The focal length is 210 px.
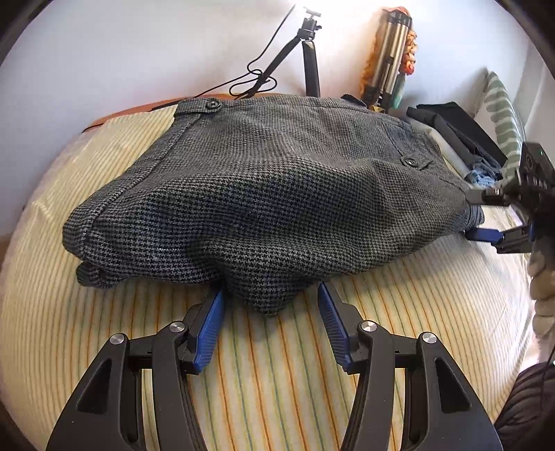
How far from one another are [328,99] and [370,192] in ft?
0.570

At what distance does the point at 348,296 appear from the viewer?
0.127 meters

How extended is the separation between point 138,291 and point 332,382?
0.128 meters

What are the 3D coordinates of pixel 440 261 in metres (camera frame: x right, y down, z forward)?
(0.158, 0.029, 0.153)

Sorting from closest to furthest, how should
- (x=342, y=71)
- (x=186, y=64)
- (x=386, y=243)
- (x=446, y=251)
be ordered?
(x=386, y=243)
(x=446, y=251)
(x=186, y=64)
(x=342, y=71)

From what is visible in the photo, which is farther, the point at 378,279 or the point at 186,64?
the point at 186,64

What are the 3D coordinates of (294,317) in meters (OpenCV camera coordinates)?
(0.013, 0.051, 0.116)

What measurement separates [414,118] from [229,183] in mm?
546

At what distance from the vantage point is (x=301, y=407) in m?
0.083

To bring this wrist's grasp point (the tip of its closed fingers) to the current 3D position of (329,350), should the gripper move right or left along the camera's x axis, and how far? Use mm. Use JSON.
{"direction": "right", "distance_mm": 33}

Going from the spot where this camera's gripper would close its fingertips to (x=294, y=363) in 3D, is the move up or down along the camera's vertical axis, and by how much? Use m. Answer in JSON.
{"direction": "down", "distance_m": 0.037}

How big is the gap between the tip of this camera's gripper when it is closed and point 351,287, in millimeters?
53

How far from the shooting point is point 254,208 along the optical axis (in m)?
0.100

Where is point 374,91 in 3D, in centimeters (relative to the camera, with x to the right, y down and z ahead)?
(22.9, -31.3, 36.2)

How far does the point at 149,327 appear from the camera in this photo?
99mm

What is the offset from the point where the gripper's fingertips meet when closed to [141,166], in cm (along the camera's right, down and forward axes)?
(-9.8, -8.3, 0.1)

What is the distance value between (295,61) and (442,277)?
442 mm

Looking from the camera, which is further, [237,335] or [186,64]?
[186,64]

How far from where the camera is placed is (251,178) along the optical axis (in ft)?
0.317

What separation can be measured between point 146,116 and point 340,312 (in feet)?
1.219

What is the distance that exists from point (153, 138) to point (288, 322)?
0.825ft

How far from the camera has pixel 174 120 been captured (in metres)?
0.202

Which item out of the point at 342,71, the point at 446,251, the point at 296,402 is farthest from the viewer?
the point at 342,71

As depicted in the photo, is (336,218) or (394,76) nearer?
(336,218)

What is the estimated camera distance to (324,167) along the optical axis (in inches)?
4.20

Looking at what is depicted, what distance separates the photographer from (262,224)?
10.4 cm

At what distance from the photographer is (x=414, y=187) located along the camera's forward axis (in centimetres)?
14.5
